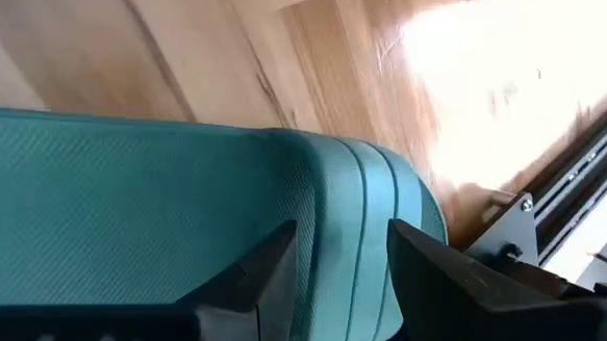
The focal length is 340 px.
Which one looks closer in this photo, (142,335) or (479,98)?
(142,335)

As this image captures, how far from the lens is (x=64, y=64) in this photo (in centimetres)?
12.0

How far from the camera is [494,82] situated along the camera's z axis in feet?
0.797

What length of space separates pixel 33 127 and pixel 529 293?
0.138m

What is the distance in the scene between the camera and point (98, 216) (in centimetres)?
11.4

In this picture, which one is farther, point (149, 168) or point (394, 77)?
point (394, 77)

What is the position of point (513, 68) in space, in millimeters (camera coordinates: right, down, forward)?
(160, -78, 252)

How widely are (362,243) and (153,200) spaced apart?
76 mm

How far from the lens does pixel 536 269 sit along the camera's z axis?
212 mm

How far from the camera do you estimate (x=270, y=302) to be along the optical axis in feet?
0.217

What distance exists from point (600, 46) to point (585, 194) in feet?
0.469

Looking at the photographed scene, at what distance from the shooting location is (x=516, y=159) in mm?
276

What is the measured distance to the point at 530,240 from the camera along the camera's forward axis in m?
0.261

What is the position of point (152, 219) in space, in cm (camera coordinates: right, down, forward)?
(-5.3, 1.7, 12.0)

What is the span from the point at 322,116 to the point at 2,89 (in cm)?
12.5

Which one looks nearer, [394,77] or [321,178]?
[321,178]

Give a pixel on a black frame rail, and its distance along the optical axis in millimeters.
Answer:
(559, 210), 293 millimeters

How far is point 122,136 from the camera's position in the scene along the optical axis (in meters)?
0.116
